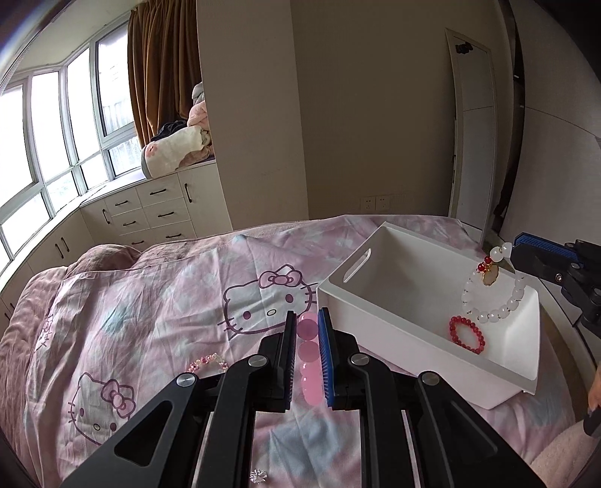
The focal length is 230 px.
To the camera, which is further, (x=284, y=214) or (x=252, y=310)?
(x=284, y=214)

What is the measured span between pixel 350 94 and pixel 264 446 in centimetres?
116.1

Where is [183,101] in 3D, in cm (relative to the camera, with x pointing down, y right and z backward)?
(-114.9, -87.3, -122.2)

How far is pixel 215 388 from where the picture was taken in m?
0.07

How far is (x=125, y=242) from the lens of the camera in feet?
4.64

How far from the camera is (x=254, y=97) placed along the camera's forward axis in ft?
2.40

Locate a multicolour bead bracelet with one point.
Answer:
(207, 360)

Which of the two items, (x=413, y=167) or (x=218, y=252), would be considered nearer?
(x=218, y=252)

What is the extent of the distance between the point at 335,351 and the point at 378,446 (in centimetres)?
4.5

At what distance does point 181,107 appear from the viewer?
1240mm

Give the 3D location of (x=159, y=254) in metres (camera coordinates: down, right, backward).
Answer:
(-0.012, -0.374, -0.520)

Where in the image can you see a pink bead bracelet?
(309,360)

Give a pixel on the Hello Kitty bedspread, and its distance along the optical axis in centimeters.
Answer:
[150, 319], 36.0 centimeters

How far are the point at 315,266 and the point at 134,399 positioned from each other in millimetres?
395

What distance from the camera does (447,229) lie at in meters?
0.49

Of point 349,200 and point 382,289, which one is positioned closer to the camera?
point 382,289

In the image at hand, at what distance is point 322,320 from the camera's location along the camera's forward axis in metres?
0.11

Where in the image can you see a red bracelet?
(466, 334)

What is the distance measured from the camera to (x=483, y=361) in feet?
0.52

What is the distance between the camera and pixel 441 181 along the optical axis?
1.10 metres

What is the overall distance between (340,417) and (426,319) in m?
0.20

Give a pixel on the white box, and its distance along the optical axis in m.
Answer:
[379, 323], 0.236 m
